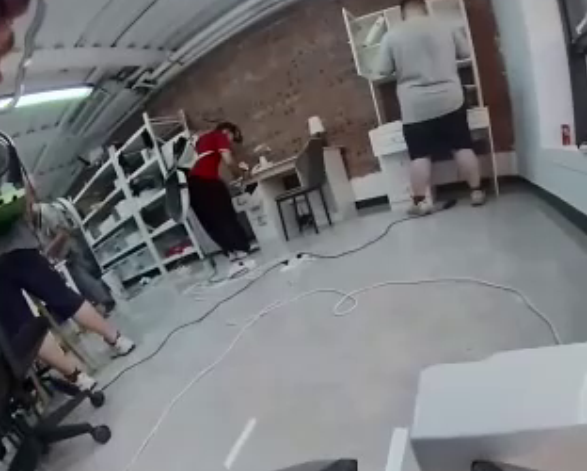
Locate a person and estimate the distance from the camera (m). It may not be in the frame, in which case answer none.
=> (431,70), 1.77 metres
